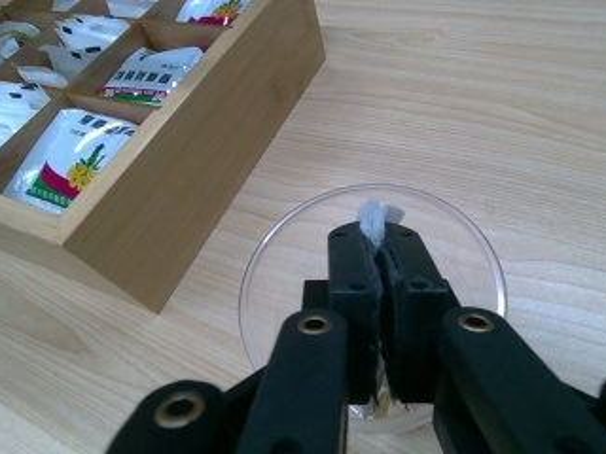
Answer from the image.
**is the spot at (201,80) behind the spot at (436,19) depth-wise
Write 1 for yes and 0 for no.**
0

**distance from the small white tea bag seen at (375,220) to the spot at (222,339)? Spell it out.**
Thirteen centimetres

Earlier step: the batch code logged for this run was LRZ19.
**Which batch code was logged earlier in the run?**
LRZ19

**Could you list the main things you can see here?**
Black gripper, clear round container, wooden divided box, small packets, wooden tabletop

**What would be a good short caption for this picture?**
Robot gripper over a clear round dish

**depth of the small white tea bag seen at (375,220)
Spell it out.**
Eleven centimetres

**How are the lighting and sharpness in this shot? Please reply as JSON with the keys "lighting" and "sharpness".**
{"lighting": "bright and even", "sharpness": "slightly soft"}

